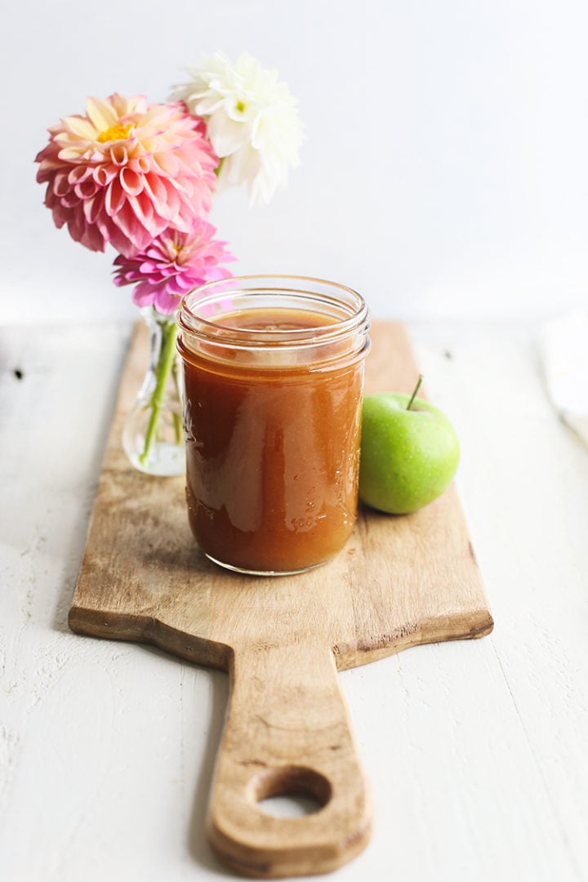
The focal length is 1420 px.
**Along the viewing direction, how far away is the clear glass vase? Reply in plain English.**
729 mm or so.

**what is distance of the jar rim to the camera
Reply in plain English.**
663 mm or so.

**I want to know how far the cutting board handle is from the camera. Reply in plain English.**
Estimated at 534 mm.

